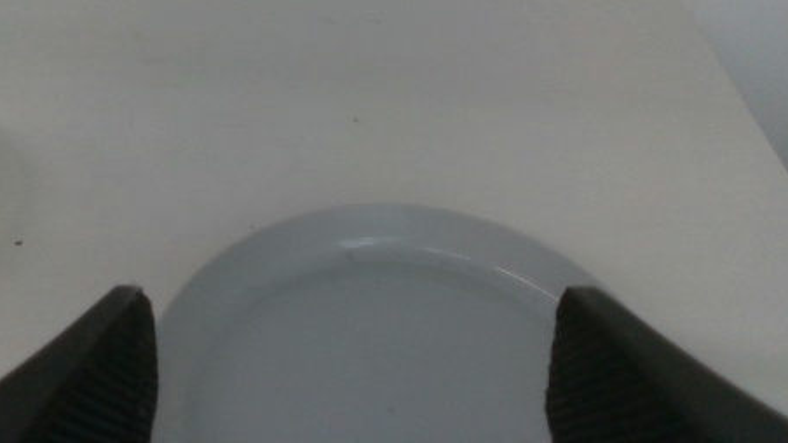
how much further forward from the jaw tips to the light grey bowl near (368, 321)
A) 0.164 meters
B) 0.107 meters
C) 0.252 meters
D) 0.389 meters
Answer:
A)
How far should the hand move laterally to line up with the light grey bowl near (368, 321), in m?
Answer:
right: 0.015 meters
